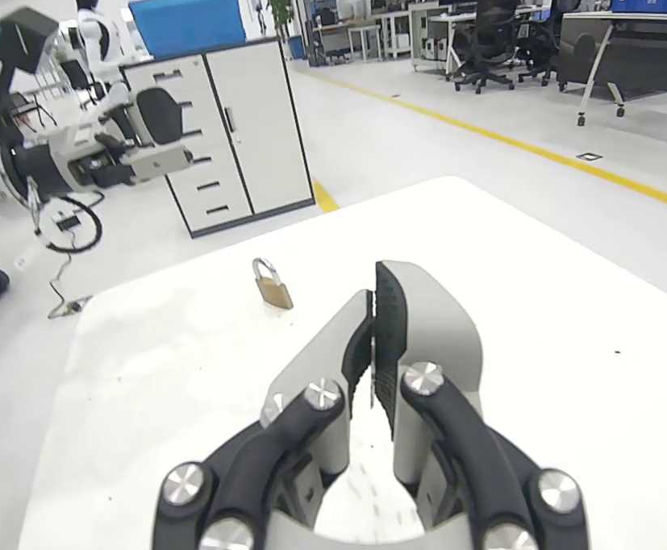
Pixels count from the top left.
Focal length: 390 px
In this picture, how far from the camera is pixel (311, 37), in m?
~5.82 metres

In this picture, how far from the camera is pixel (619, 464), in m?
~0.23 metres

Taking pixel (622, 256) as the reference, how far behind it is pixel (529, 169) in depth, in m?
~0.83 metres

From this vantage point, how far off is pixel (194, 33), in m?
~2.31 metres

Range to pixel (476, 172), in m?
~2.43 metres

